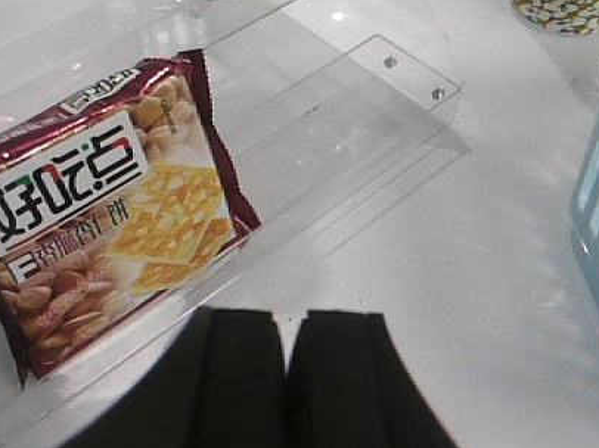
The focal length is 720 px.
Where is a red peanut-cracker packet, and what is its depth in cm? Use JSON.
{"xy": [101, 205], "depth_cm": 33.6}
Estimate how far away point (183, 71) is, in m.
0.349
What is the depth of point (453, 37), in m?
0.561
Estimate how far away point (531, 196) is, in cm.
45.9
